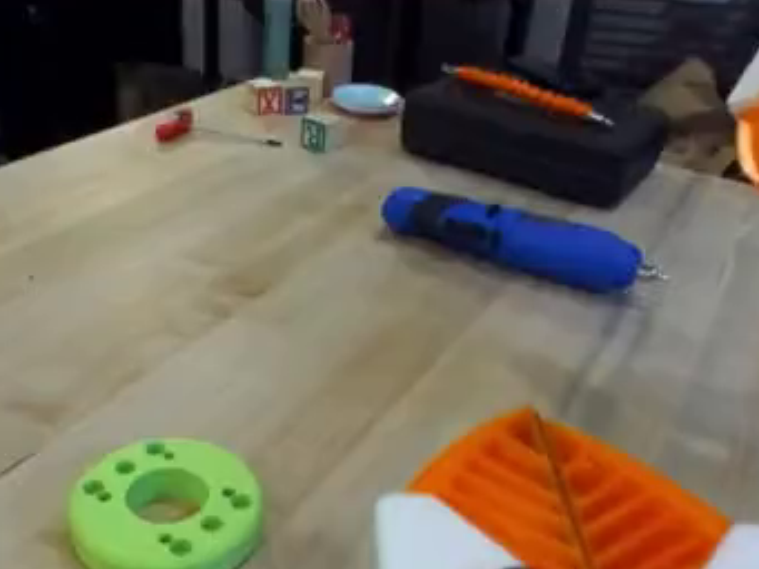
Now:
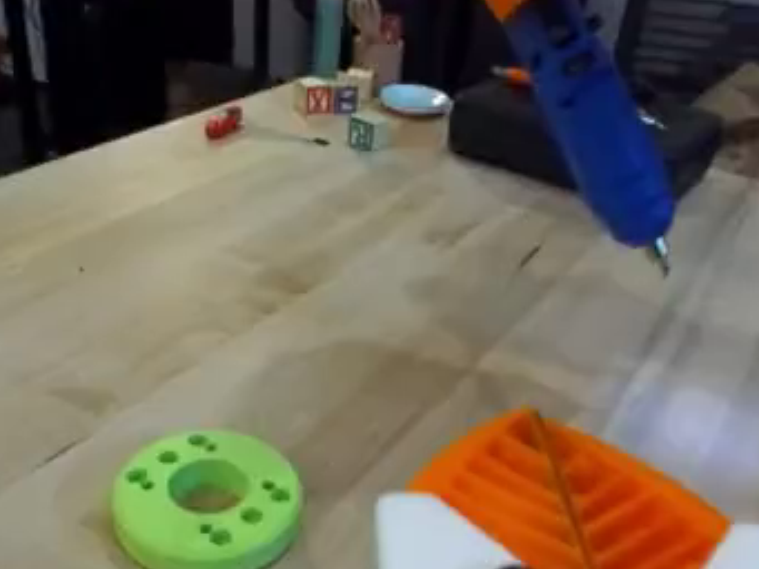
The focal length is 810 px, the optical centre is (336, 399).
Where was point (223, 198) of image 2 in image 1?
[176, 202]
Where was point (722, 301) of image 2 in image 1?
[673, 293]
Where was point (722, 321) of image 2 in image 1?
[673, 313]
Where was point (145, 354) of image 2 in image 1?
[100, 362]
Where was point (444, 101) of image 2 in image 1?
[395, 100]
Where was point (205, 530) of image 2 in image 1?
[165, 540]
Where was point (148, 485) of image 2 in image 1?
[105, 497]
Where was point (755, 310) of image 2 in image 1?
[705, 301]
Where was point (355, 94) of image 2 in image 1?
[306, 95]
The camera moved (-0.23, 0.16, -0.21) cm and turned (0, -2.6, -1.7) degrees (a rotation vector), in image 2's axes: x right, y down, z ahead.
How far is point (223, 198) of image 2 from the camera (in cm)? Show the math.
Match in image 1: (176, 202)
Lens distortion: small
Without the rotation = (176, 202) rotated by (0, 2.6, 1.7) degrees = (220, 199)
Disparity in x = 220 − 223 = -3 px, too small to triangulate
Estimated depth ≈ 70.5 cm
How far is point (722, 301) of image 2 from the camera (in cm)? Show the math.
Match in image 1: (673, 293)
Lens distortion: small
Without the rotation = (673, 293) rotated by (0, 2.6, 1.7) degrees = (720, 302)
Disparity in x = 720 − 722 = -2 px, too small to triangulate
Estimated depth ≈ 62.4 cm
